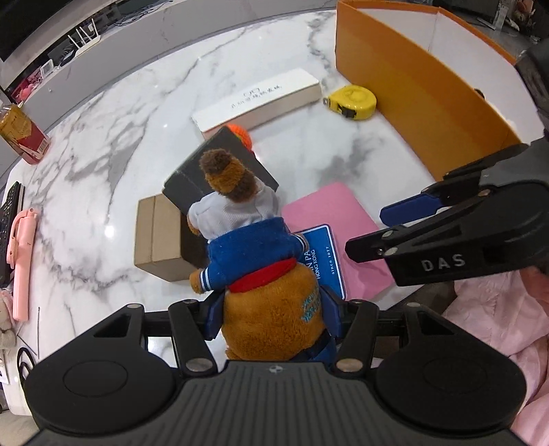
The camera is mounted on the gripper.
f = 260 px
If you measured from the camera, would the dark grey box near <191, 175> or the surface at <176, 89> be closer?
the dark grey box near <191, 175>

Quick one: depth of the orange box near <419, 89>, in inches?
around 7.9 inches

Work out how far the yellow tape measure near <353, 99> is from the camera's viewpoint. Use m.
around 0.273 meters

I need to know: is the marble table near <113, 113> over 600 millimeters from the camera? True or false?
false

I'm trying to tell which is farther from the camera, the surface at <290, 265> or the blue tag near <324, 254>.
the blue tag near <324, 254>

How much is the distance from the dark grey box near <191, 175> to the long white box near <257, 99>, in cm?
around 16.0 centimeters

